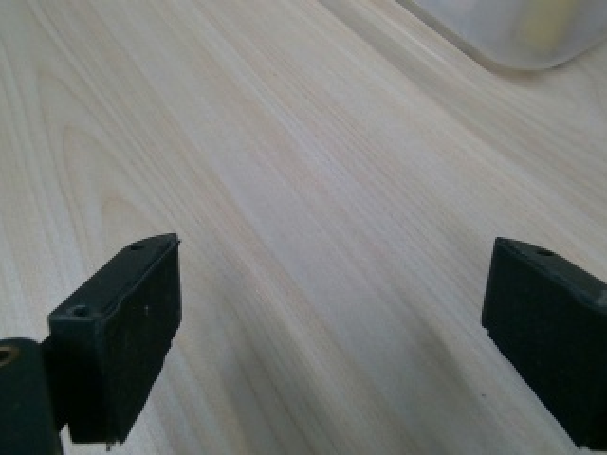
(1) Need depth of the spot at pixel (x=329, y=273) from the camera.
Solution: approximately 5.1 inches
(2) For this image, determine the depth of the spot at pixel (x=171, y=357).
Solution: approximately 4.6 inches
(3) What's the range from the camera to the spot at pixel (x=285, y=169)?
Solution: approximately 5.9 inches
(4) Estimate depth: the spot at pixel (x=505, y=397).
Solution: approximately 4.4 inches
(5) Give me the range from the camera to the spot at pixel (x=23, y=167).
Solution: approximately 6.0 inches
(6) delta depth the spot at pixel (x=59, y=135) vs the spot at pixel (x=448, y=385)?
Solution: approximately 1.9 inches
